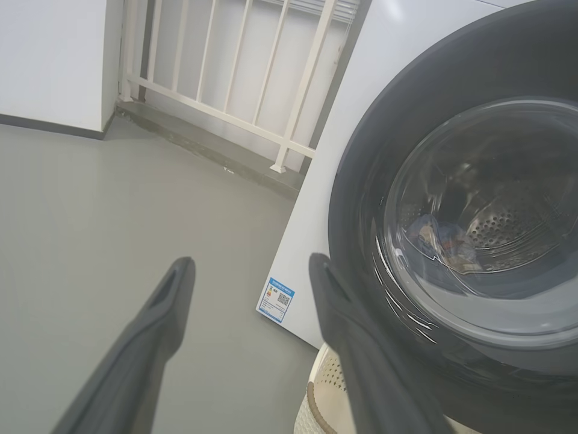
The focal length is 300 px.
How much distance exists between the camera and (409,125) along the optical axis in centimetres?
45.9

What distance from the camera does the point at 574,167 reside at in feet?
1.368

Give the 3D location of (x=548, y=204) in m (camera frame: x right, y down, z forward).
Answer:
(0.386, -0.019, 0.457)

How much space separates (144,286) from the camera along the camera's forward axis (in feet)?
2.205

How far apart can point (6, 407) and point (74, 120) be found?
125.5 cm

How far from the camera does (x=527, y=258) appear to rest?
49.1cm

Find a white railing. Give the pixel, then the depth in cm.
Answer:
(235, 72), 125.3 cm

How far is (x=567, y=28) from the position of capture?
0.358m

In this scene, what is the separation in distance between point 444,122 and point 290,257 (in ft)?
1.198

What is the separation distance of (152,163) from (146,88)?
55.8 centimetres

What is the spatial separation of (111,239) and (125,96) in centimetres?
112.5

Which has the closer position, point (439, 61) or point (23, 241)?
point (439, 61)

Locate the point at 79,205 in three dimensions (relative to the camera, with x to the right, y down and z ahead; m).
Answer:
(-0.655, -0.034, 0.850)

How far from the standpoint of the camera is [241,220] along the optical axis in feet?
3.519

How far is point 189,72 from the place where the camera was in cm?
132.9

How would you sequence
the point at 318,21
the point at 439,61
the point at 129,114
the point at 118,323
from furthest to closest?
the point at 129,114 → the point at 318,21 → the point at 118,323 → the point at 439,61

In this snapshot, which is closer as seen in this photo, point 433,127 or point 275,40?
point 433,127

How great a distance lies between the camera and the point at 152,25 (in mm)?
1332
